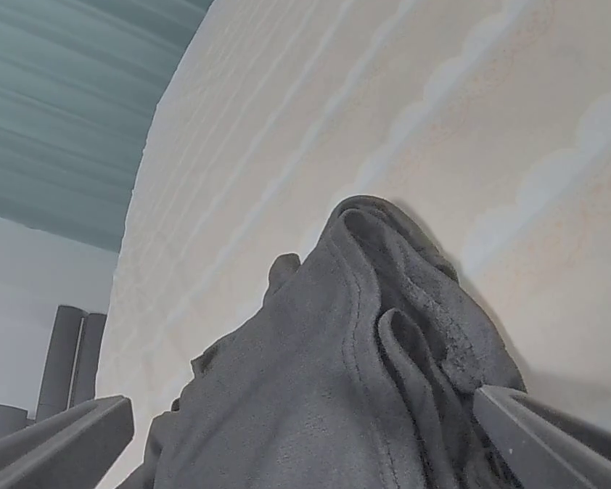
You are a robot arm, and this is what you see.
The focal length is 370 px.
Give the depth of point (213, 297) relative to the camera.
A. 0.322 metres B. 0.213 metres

A. 0.322 metres

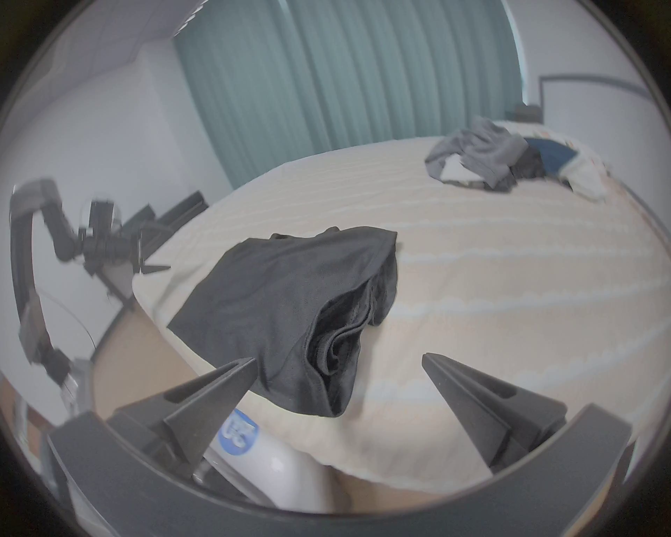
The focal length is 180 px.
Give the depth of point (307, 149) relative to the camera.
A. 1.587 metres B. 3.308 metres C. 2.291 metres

A. 1.587 metres

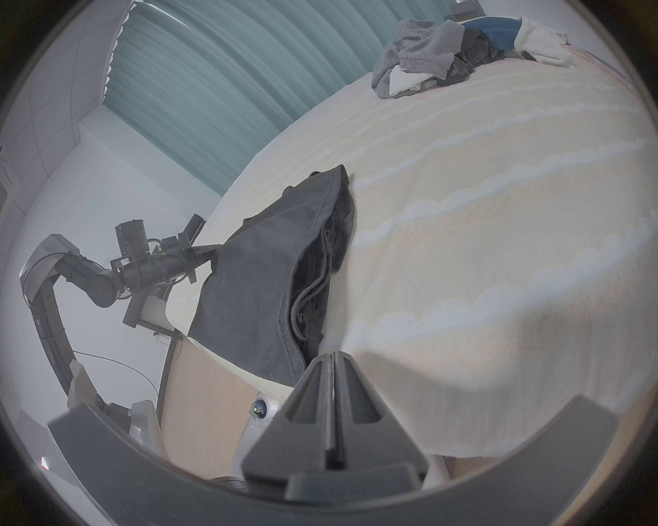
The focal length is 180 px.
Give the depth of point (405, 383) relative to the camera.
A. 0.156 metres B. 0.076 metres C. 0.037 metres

B. 0.076 metres

